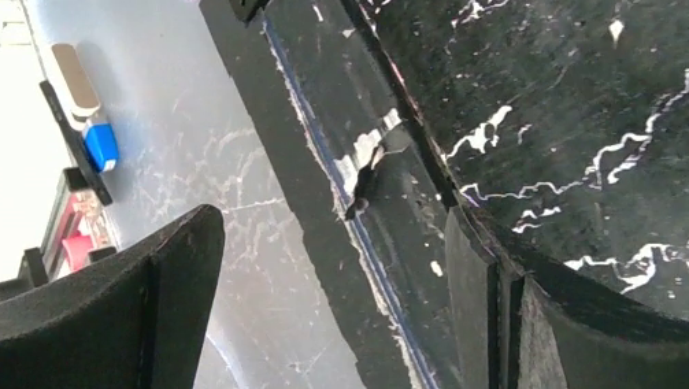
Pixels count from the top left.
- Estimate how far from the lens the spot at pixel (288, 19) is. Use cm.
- 34.7 centimeters
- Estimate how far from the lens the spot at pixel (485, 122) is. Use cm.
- 24.6 centimeters
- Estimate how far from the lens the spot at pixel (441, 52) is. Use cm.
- 25.7 centimeters
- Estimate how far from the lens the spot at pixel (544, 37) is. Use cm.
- 21.7 centimeters
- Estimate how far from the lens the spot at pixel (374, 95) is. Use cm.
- 30.2 centimeters
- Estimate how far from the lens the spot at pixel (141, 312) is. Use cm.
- 10.1 centimeters
